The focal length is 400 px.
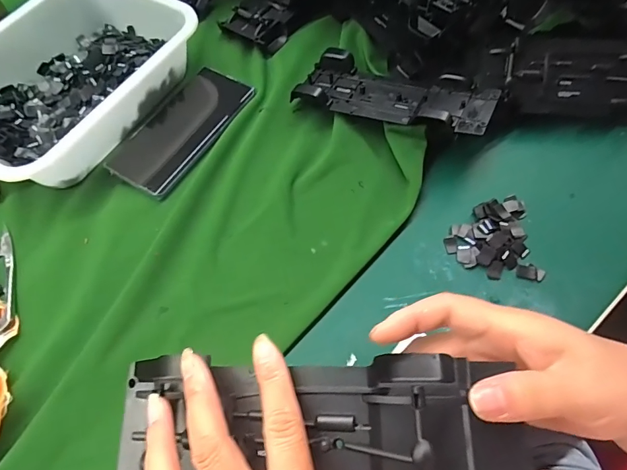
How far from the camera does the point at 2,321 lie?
0.324m

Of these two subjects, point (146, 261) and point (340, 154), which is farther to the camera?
point (340, 154)

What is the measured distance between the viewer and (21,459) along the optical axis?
0.903 feet

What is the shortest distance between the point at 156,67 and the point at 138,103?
39mm

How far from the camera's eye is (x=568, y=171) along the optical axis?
0.383m

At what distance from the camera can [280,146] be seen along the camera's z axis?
15.49 inches

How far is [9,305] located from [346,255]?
0.932 feet

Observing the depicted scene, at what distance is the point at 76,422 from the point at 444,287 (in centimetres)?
29.6

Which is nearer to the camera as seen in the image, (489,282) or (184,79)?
(489,282)

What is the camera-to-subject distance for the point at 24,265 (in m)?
0.352

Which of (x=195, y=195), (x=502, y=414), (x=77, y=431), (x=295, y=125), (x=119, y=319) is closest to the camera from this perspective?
(x=502, y=414)

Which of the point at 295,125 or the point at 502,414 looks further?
the point at 295,125

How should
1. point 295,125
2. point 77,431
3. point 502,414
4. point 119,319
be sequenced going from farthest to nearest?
point 295,125 > point 119,319 > point 77,431 > point 502,414

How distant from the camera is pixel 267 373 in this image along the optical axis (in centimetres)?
18.5

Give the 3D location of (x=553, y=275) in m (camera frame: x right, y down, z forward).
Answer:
(0.198, 0.034, 0.330)

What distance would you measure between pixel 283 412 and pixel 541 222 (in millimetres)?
292

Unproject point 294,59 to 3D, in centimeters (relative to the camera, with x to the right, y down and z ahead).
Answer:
(-2.1, -20.0, 45.5)

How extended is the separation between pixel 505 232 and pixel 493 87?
5.33 inches

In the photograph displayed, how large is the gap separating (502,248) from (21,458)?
393mm

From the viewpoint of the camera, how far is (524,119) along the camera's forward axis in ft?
1.280

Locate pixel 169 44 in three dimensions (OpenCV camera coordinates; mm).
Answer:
(-141, -187, 392)

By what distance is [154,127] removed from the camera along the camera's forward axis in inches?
16.78

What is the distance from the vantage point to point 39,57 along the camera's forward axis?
434 mm
